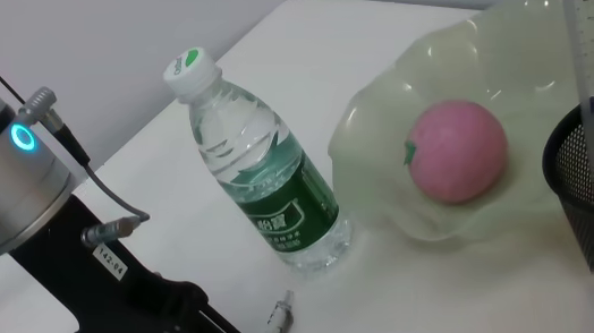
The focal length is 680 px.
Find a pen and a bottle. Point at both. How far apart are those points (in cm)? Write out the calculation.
Pen: at (274, 325), depth: about 46.5 cm
Bottle: at (265, 184), depth: about 44.2 cm
Gap in the image plane: about 9.6 cm
Depth gap = 46.5 - 44.2 = 2.3 cm
Straight-line distance = sqrt(gap in the image plane^2 + depth gap^2) = sqrt(9.6^2 + 2.3^2) = 9.9 cm
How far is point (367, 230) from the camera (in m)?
0.49
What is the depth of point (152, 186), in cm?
73.6
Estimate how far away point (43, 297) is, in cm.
69.9
